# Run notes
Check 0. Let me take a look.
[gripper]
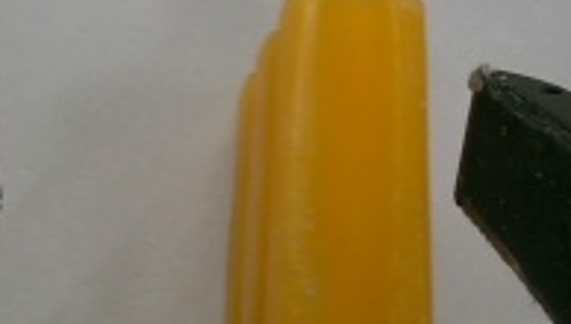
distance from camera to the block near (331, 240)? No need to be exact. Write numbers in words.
twelve centimetres

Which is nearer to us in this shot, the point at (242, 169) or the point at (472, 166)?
the point at (472, 166)

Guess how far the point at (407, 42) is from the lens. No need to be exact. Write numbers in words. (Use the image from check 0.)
thirteen centimetres

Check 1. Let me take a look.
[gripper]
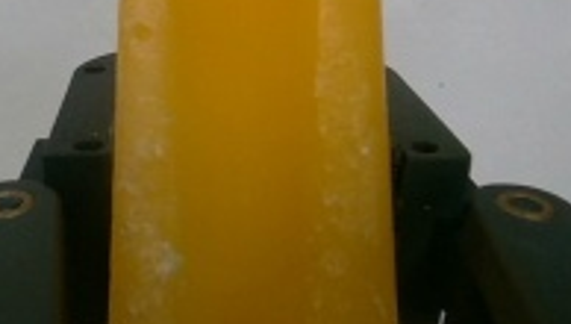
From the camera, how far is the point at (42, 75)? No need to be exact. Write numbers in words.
nineteen centimetres

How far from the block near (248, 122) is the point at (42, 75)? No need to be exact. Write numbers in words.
thirteen centimetres

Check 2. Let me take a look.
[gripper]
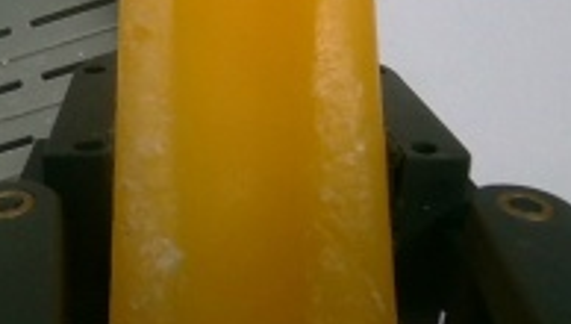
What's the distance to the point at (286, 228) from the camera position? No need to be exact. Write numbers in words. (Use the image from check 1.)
seven centimetres

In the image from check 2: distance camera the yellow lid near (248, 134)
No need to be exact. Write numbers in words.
seven centimetres

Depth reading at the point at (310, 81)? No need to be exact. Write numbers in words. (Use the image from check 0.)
thirteen centimetres

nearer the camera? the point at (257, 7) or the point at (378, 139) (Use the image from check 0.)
the point at (378, 139)

